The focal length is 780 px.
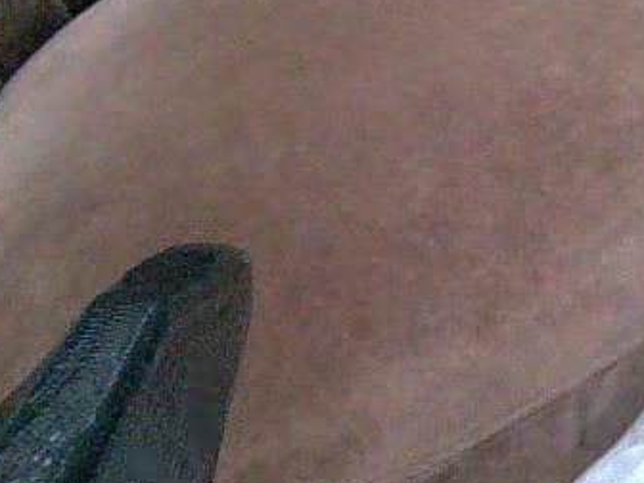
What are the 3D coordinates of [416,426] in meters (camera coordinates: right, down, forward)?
(0.040, 0.078, 0.331)

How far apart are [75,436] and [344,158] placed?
32.2 centimetres

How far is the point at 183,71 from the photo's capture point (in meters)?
0.484

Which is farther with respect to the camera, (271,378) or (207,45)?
(207,45)

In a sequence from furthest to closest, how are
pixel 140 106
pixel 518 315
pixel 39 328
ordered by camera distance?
pixel 140 106, pixel 39 328, pixel 518 315

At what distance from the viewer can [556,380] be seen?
12.71 inches

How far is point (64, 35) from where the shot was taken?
639mm

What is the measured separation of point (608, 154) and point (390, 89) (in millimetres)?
117

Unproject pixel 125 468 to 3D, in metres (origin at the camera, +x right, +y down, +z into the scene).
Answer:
(-0.016, 0.019, 0.069)

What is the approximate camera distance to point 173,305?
0.265ft

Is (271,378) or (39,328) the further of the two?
(39,328)

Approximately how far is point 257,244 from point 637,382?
181mm

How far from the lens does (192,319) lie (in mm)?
83

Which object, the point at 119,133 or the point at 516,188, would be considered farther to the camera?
the point at 119,133

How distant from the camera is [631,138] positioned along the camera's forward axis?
343 mm

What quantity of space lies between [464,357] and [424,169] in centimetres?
9.0

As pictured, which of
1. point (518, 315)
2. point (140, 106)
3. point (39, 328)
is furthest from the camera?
point (140, 106)

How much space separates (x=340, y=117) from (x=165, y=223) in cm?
10.1

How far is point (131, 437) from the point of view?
70 millimetres

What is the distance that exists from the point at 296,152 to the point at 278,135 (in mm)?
18

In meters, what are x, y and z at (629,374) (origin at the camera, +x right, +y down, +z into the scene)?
(0.130, 0.057, 0.321)

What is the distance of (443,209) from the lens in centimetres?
35.1

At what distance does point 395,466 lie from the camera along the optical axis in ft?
1.095
